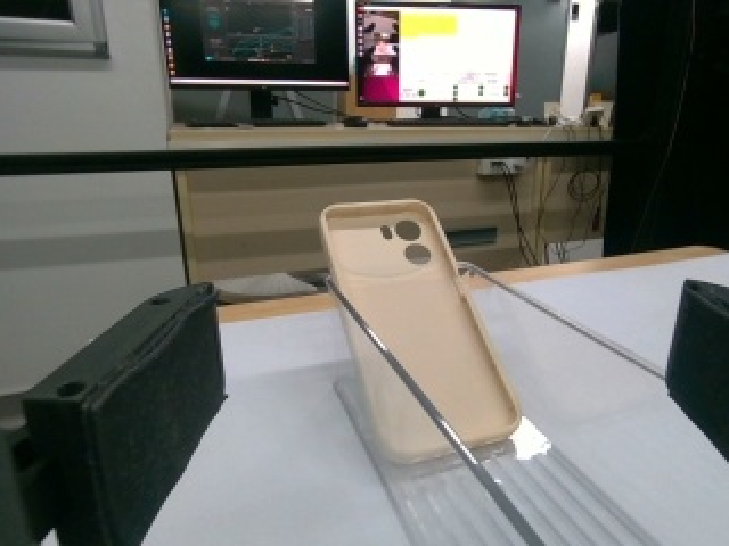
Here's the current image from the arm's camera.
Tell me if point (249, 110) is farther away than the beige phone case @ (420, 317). yes
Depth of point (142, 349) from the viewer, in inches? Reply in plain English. Point (142, 349) appears at a camera distance of 2.9 in.
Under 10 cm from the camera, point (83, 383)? yes
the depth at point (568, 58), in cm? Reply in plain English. The estimated depth of point (568, 58) from the camera is 518.1 cm.
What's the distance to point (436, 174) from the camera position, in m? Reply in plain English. The estimated depth of point (436, 174) from the camera is 1.579 m.
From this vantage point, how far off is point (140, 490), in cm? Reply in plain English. Along the camera's viewing axis, point (140, 490) is 6.9 cm out.
